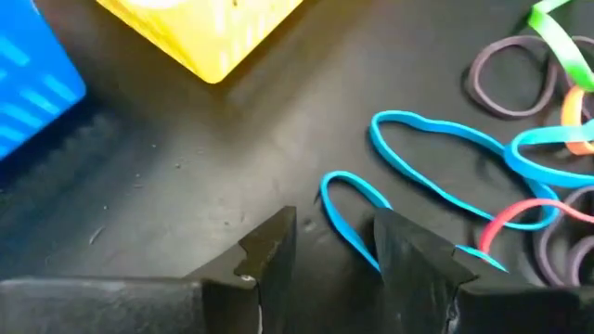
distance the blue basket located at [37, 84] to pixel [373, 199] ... 118 millimeters.
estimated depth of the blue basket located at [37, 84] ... 94 millimeters.
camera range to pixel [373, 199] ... 112 millimeters.
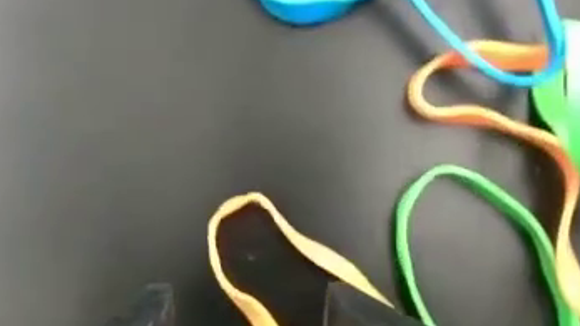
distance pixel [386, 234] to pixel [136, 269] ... 55 millimeters.
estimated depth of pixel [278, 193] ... 119 millimeters.
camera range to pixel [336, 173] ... 119 millimeters.
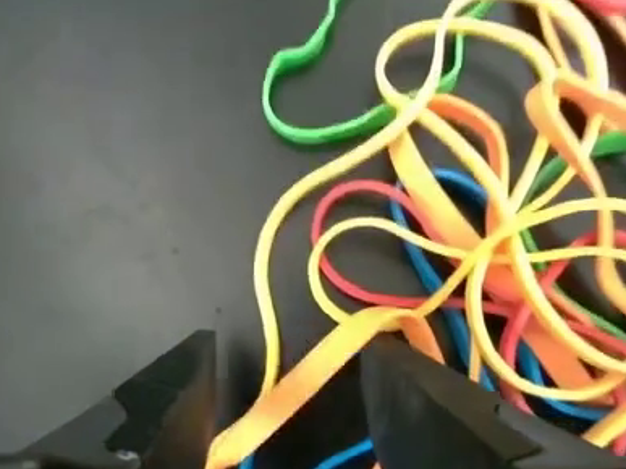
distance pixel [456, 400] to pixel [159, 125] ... 98 millimeters.
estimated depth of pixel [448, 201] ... 117 millimeters.
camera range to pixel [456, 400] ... 75 millimeters.
